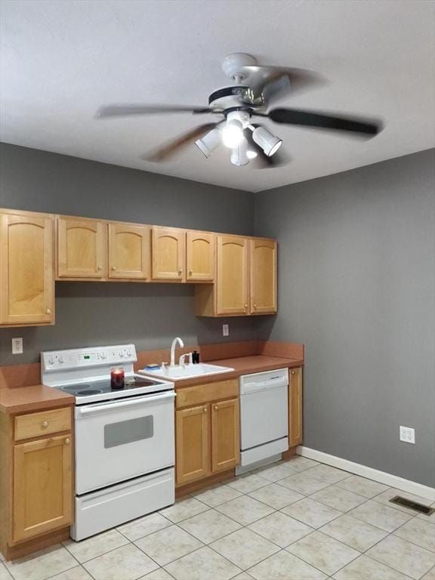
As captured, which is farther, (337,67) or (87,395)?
(87,395)

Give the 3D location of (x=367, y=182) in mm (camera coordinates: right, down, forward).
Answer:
(1271, -912, 3924)

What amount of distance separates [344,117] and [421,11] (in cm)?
78

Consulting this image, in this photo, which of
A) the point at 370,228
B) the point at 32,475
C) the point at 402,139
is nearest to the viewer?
the point at 32,475

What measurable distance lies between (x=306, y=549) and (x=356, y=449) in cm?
136

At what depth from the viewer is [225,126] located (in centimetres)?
218

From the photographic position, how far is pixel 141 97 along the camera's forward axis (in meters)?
2.55

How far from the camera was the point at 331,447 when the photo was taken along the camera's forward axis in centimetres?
418

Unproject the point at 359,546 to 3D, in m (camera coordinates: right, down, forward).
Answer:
(0.87, 1.57, 2.83)

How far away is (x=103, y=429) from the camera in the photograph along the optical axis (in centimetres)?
302

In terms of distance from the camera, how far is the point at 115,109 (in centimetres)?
229

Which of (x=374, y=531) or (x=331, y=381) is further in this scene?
(x=331, y=381)

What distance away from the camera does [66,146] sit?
3.36m

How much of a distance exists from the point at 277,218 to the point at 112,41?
2.96m

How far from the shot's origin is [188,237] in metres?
3.93

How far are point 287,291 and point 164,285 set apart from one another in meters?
1.27

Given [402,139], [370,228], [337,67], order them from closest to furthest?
[337,67] < [402,139] < [370,228]

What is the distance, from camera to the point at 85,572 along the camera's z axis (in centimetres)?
256

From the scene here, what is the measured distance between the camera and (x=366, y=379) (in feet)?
12.8

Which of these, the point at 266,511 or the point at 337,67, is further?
the point at 266,511

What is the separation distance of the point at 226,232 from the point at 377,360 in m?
1.90

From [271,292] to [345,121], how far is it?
2.36m

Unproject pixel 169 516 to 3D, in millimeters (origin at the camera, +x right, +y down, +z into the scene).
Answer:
(-334, 1573, 3219)
